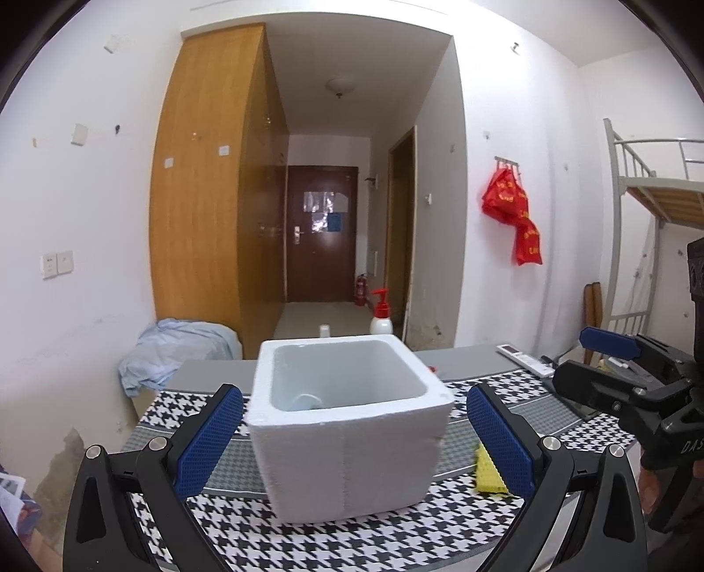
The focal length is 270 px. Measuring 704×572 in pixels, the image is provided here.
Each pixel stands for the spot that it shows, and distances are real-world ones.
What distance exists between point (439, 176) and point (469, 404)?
188.0 centimetres

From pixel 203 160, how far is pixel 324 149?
2.798m

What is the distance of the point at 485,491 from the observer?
0.256 m

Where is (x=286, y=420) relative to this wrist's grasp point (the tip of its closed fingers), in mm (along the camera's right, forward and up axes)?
(-51, 58, -52)

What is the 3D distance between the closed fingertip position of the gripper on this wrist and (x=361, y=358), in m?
0.228

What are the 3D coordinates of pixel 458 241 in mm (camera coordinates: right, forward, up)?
(623, 1499, 381)

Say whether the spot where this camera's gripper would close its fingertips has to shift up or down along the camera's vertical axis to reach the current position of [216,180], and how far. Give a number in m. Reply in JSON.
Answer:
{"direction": "up", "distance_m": 0.714}

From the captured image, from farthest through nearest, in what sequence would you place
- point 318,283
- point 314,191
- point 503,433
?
point 318,283, point 314,191, point 503,433

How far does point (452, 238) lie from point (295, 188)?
9.231 feet

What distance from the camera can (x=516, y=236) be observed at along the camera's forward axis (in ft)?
4.744

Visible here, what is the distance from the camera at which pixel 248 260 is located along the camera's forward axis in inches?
64.06

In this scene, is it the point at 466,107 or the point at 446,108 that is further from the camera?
the point at 446,108

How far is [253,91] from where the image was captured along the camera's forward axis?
1.174 m

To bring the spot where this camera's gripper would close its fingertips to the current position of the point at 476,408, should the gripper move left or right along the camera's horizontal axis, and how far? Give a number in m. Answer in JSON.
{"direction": "right", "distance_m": 0.051}

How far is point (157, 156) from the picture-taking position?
1.097 meters

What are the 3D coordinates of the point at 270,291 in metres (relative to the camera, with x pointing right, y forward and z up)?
(-0.819, 2.572, 0.145)

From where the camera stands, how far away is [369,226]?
3809 mm

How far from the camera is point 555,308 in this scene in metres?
1.662

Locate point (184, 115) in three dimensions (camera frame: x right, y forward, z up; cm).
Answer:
(-99.6, 105.6, 111.7)

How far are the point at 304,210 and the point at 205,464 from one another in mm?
3955

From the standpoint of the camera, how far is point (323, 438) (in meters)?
0.193

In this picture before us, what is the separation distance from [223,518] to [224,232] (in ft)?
4.535

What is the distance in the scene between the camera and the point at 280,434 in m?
0.185

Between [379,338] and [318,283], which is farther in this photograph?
[318,283]

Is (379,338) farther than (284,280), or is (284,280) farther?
(284,280)

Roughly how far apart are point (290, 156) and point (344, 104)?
4.311 ft

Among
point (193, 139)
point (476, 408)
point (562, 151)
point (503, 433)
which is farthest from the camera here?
point (562, 151)
